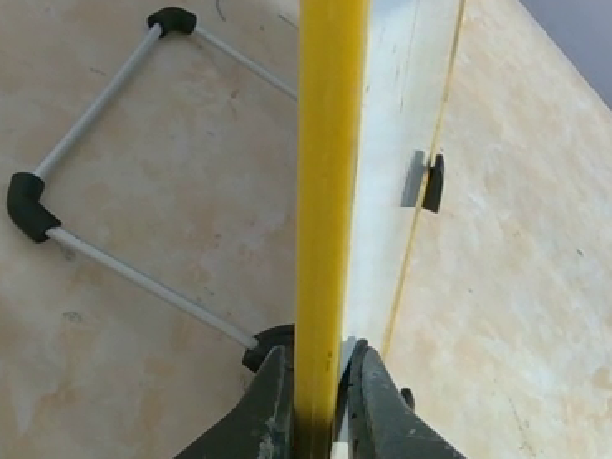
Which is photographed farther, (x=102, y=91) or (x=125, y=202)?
(x=102, y=91)

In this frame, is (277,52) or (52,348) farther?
(277,52)

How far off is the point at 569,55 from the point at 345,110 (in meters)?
0.801

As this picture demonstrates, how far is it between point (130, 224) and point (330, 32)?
0.696ft

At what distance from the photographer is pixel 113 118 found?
298mm

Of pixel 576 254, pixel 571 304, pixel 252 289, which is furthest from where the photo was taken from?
pixel 576 254

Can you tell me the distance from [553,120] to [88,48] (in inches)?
16.98

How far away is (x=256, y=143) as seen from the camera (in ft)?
1.133

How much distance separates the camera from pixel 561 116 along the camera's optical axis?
63.7cm

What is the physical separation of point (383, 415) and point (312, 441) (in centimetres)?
1.3

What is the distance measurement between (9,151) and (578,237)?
412 millimetres

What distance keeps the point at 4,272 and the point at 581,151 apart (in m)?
0.521

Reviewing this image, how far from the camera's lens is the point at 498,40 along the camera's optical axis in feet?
2.059

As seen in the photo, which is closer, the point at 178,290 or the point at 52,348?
the point at 52,348

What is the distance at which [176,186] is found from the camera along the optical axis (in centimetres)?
29.9

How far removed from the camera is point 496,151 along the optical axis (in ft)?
1.680

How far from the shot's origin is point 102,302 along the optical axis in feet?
0.814

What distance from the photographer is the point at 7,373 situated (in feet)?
0.706

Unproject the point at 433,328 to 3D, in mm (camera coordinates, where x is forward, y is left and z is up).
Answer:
(361, -65, -51)

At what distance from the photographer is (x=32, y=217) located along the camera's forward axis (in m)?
0.245

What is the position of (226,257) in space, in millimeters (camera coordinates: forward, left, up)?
(295, 33, -12)

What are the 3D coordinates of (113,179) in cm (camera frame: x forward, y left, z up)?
(28.1, 7.4, 1.9)

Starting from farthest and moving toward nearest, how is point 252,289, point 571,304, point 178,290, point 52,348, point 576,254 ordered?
point 576,254 > point 571,304 > point 252,289 > point 178,290 > point 52,348
